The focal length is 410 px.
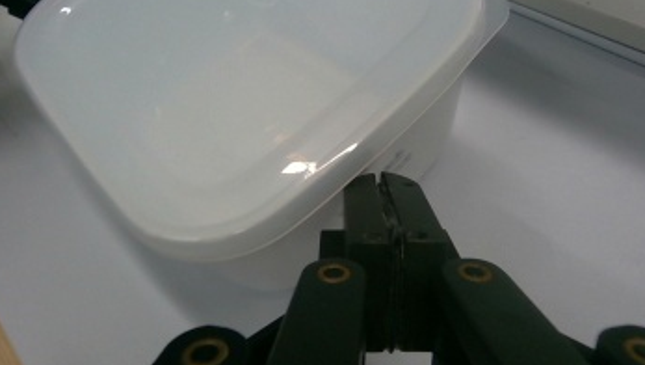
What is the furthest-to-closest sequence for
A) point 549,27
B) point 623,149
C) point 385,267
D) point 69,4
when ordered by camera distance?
point 549,27
point 623,149
point 69,4
point 385,267

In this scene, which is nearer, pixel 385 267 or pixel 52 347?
pixel 385 267

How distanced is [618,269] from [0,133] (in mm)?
279

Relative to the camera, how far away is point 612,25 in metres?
0.155

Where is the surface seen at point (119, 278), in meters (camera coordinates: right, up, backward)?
(-0.079, -0.038, -0.162)

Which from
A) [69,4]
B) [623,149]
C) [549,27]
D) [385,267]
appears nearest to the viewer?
[385,267]

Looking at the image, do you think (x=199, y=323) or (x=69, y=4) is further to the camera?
(x=199, y=323)

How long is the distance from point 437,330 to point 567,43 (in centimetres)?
15.8

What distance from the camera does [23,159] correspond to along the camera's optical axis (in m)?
0.201

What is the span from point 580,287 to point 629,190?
0.042m

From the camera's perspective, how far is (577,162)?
0.481 ft

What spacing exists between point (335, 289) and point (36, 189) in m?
0.183

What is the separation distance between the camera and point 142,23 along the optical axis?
0.418 ft

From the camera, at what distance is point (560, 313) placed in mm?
126

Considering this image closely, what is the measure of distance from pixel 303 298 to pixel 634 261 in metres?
0.124

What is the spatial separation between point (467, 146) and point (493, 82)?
0.034 meters

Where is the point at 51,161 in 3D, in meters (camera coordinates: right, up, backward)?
(-0.128, 0.010, -0.197)

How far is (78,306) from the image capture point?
0.525ft

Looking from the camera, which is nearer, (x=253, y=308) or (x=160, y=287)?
(x=253, y=308)

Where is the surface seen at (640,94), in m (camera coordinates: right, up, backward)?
(0.127, 0.035, -0.154)

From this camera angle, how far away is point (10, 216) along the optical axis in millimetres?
186

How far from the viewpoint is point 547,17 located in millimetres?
172

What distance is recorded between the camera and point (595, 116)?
15.3cm
